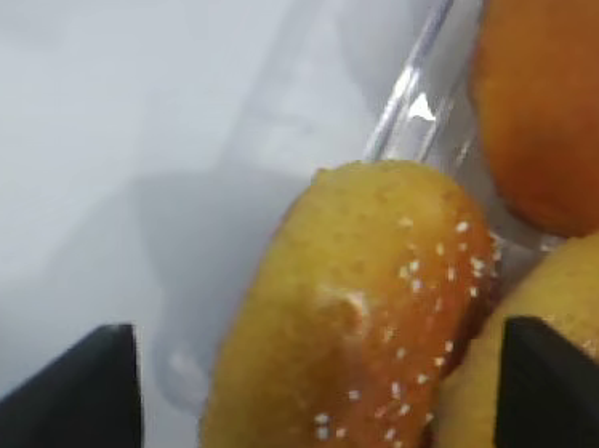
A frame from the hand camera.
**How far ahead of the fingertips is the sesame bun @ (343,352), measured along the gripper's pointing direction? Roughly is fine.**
roughly 3 centimetres

